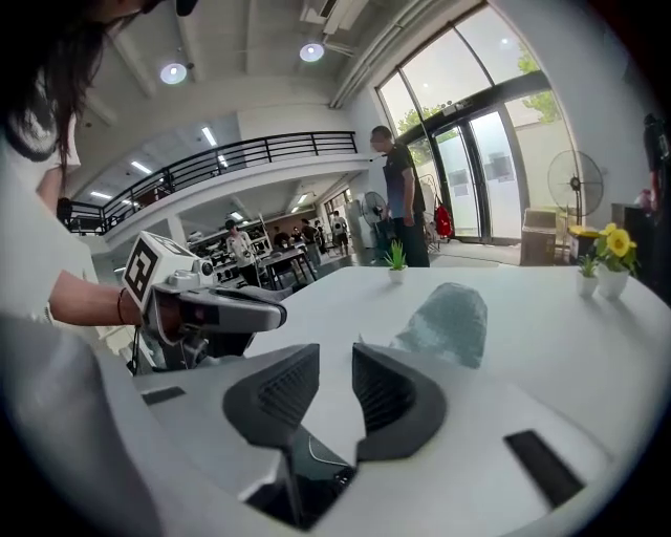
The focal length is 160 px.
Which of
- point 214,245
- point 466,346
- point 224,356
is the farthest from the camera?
point 214,245

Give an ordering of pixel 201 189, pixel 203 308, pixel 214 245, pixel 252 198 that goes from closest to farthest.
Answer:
pixel 203 308, pixel 201 189, pixel 214 245, pixel 252 198

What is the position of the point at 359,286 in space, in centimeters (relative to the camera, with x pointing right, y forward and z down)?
(8.5, 55.4, 7.4)

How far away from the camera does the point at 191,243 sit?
3071mm

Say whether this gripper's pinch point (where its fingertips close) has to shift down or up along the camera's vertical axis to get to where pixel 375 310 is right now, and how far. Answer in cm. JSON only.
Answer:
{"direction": "down", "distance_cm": 6.2}

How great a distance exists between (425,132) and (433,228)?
6.773 feet

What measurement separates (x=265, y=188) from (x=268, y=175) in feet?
1.61

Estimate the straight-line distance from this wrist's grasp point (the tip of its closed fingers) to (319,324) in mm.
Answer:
305

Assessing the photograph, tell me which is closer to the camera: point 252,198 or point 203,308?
point 203,308

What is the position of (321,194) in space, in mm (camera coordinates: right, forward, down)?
(-505, 5462, -2612)

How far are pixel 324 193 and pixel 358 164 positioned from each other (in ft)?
5.83

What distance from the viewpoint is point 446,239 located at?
9.989 feet

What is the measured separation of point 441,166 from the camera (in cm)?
260.8

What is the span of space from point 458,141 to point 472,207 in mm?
1306

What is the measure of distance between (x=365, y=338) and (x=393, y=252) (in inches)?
12.07

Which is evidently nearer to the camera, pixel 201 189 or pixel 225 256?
pixel 201 189

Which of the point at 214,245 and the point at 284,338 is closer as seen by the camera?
the point at 284,338

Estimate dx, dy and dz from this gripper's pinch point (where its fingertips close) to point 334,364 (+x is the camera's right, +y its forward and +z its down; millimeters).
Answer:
(7, 150, 124)

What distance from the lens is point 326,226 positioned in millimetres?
5340

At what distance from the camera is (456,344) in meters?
0.19

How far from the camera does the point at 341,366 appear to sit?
0.25 metres

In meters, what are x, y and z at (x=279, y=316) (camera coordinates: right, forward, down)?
(-0.055, 0.148, 0.050)

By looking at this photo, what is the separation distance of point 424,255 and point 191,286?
1.65 meters

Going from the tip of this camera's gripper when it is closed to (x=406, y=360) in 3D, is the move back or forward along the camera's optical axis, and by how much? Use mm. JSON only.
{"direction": "back", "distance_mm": 33}

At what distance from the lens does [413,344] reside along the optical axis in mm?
230

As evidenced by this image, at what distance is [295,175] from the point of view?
142.40 inches

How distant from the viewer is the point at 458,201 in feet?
8.57
